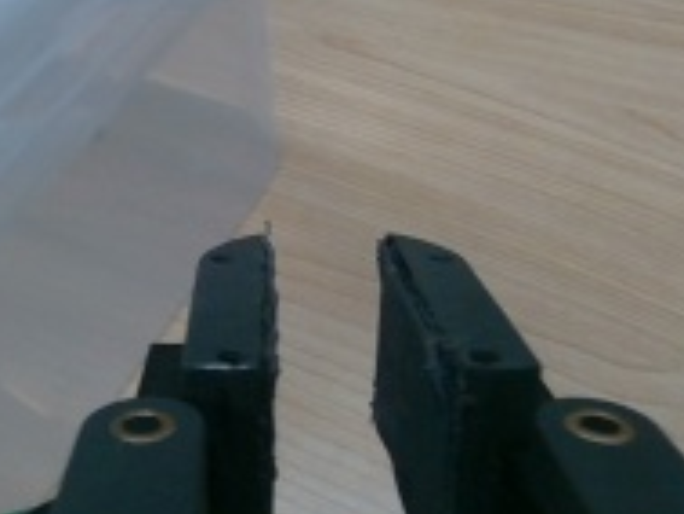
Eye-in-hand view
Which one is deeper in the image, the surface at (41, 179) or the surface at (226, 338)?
The surface at (41, 179).
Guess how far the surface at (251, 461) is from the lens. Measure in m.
0.080 m.
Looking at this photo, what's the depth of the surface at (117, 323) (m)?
0.210 m.
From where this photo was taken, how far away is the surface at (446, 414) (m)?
0.079 m.
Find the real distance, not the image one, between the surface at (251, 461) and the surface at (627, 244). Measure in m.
0.194 m.
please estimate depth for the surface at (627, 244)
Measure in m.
0.248 m.
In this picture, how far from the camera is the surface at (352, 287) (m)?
0.241 m.
